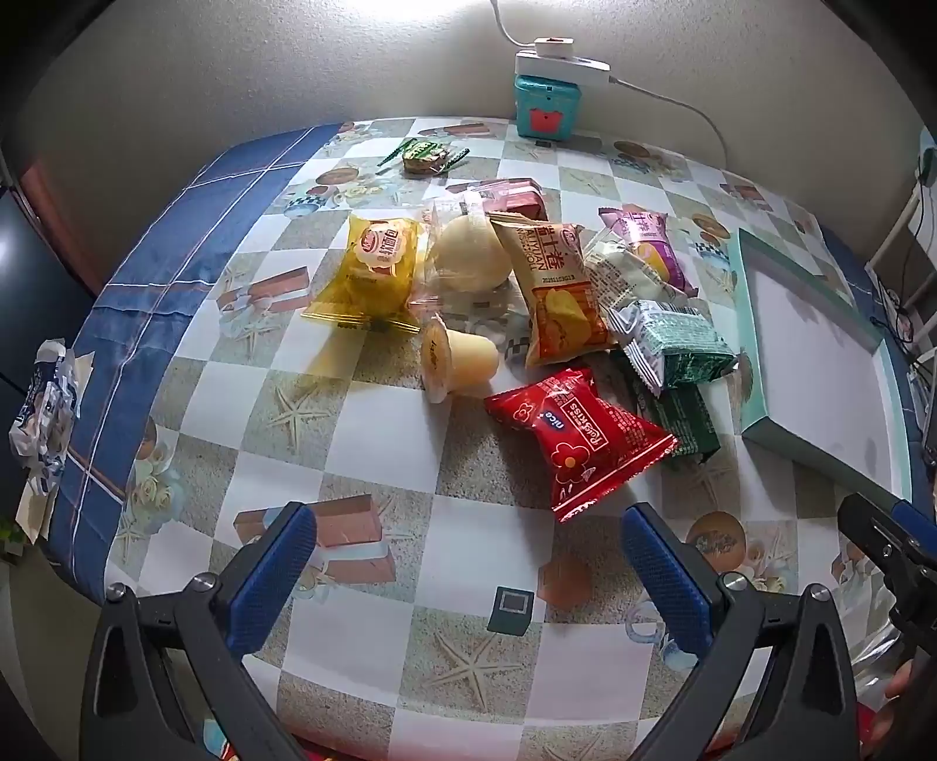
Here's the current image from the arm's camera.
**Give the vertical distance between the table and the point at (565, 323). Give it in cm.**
It's 2.7cm up.

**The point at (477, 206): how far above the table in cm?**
It's 4.9cm up.

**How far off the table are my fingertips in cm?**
The tips are 6.0cm up.

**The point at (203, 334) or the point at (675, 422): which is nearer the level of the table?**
It's the point at (203, 334).

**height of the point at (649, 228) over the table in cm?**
Its height is 3.8cm.

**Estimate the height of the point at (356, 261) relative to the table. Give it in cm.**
It's 4.2cm up.

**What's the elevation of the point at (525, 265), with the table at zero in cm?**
Its height is 4.3cm.

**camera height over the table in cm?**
It's 19.3cm up.

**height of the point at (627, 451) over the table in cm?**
It's 3.7cm up.

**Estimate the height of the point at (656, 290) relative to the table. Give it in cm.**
Its height is 3.5cm.

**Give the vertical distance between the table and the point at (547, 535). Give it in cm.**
It's 0.0cm up.

